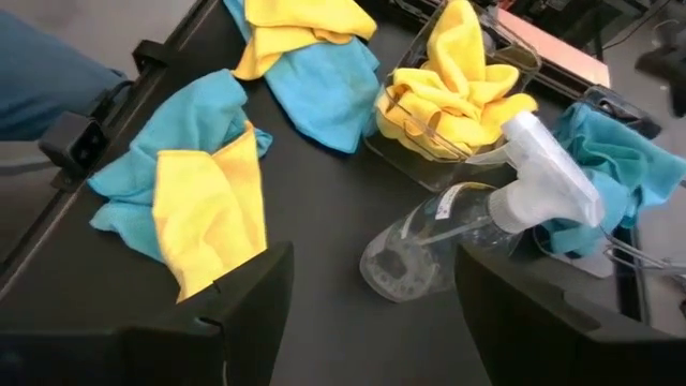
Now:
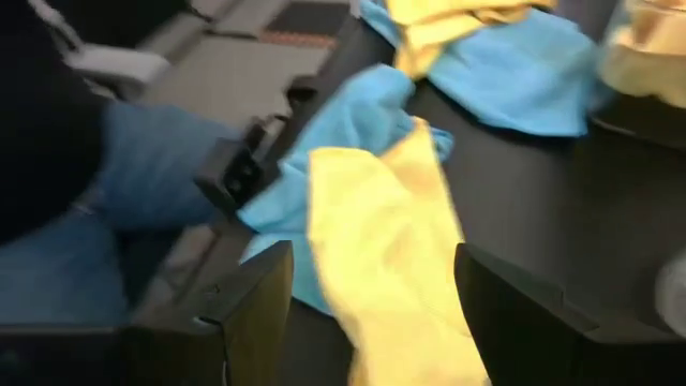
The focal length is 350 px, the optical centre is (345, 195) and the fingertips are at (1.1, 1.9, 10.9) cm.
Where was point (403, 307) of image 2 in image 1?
[213, 267]
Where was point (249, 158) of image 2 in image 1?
[98, 130]
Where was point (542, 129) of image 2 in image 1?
[333, 143]
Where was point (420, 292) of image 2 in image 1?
[225, 258]
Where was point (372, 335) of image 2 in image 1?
[191, 281]
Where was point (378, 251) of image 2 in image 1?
[203, 229]
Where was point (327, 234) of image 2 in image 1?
[168, 214]
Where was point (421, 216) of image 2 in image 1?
[237, 202]
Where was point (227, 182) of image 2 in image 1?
[75, 152]
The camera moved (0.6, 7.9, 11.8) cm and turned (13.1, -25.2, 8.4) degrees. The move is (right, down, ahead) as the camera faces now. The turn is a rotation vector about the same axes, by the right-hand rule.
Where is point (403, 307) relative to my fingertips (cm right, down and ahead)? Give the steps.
In image 1: (213, 267)
Lens distortion: small
With the camera's turn undone = (213, 267) rotated by (-13.1, 25.2, -8.4) degrees = (387, 358)
Shift in y = 358 - 307 = 51 px
Pixels from centre = 358 - 195 = 163 px
Depth = (focal length * move down - pixels from centre * move ahead) / shift = (350 * 7.9 - 163 * 11.8) / 51 = (2765 - 1923.4) / 51 = 841.6 / 51 = 16.5 cm
Right of the camera = (x - centre x) * depth / focal length = (403 - 345) * 16.5 / 350 = 2.7 cm
Down from the camera = (y - centre y) * depth / focal length = (307 - 195) * 16.5 / 350 = 5.3 cm
Offset = (right, down, depth) - fingertips = (2.7, 5.3, 16.5) - (1.1, 1.9, 10.9) = (1.6, 3.4, 5.6) cm
Between the fingers? no
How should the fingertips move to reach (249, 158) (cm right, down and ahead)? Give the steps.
In image 1: (98, 130)
Lens distortion: small
With the camera's turn undone = (98, 130) rotated by (-13.1, 25.2, -8.4) degrees = (284, 236)
Shift in y = 236 - 158 = 78 px
Pixels from centre = 236 - 195 = 41 px
Depth = (focal length * move down - pixels from centre * move ahead) / shift = (350 * 7.9 - 41 * 11.8) / 78 = (2765 - 483.8) / 78 = 2281.2 / 78 = 29.2 cm
Right of the camera = (x - centre x) * depth / focal length = (249 - 345) * 29.2 / 350 = -8.0 cm
Down from the camera = (y - centre y) * depth / focal length = (158 - 195) * 29.2 / 350 = -3.1 cm
Offset = (right, down, depth) - fingertips = (-8.0, -3.1, 29.2) - (1.1, 1.9, 10.9) = (-9.1, -5.0, 18.3) cm
Between the fingers? no
